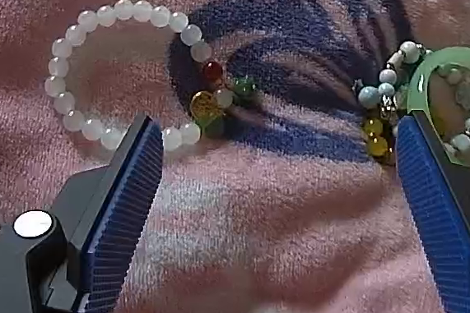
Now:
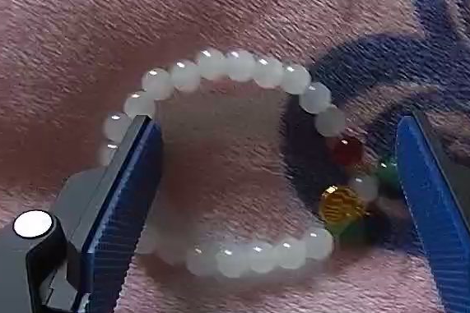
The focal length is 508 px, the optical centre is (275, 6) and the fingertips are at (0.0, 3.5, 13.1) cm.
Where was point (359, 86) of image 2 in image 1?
[222, 30]
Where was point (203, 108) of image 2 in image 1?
[116, 37]
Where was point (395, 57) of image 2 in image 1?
[250, 12]
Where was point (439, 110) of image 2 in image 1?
[280, 50]
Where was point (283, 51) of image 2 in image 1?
[172, 4]
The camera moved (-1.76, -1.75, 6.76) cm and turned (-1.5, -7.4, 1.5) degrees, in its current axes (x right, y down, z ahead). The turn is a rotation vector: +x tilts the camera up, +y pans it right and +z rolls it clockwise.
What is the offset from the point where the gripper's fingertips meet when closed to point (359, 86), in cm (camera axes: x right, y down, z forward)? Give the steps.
Match in image 1: (222, 30)
Lens distortion: small
With the camera's turn undone = (222, 30) rotated by (1.5, 7.4, -1.5) degrees = (288, 17)
Shift in x = 288 - 359 = -71 px
Pixels from centre = 288 - 275 = 13 px
Depth = (focal length * move right - pixels from centre * move ahead) / shift = (508 * (-1.76) - 13 * 6.76) / (-71) = (-894.08 - 87.88) / (-71) = -981.96 / (-71) = 13.8 cm
Right of the camera = (x - centre x) * depth / focal length = (359 - 275) * 13.8 / 508 = 2.3 cm
Down from the camera = (y - centre y) * depth / focal length = (86 - 6) * 13.8 / 508 = 2.2 cm
From the fingertips = (right, down, depth) - fingertips = (2.3, 2.2, 13.8) - (0.0, 3.5, 13.1) = (2.3, -1.3, 0.7) cm
Between the fingers? maybe
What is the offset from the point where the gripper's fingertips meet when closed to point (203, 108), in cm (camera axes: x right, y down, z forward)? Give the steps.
Match in image 1: (116, 37)
Lens distortion: small
With the camera's turn undone = (116, 37) rotated by (1.5, 7.4, -1.5) degrees = (186, 26)
Shift in y = 26 - 108 = -82 px
Pixels from centre = 26 - 6 = 20 px
Depth = (focal length * move down - pixels from centre * move ahead) / shift = (508 * (-1.75) - 20 * 6.76) / (-82) = (-889 - 135.2) / (-82) = -1024.2 / (-82) = 12.5 cm
Right of the camera = (x - centre x) * depth / focal length = (203 - 275) * 12.5 / 508 = -1.8 cm
Down from the camera = (y - centre y) * depth / focal length = (108 - 6) * 12.5 / 508 = 2.5 cm
From the fingertips = (right, down, depth) - fingertips = (-1.8, 2.5, 12.5) - (0.0, 3.5, 13.1) = (-1.8, -1.0, -0.6) cm
Between the fingers? maybe
